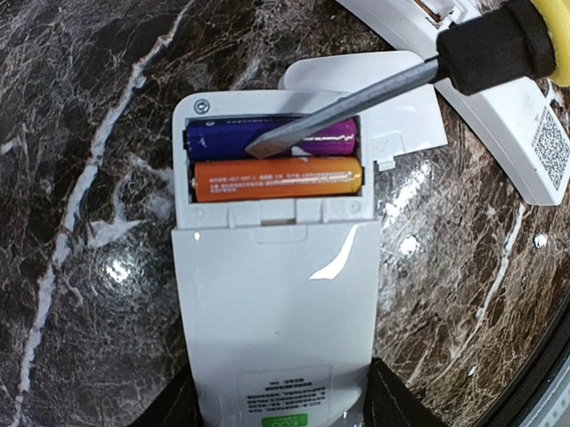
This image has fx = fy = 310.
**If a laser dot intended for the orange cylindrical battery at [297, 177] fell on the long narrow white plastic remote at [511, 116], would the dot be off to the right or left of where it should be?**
Right

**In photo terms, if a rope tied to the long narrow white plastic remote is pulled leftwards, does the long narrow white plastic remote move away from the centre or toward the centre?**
Toward the centre

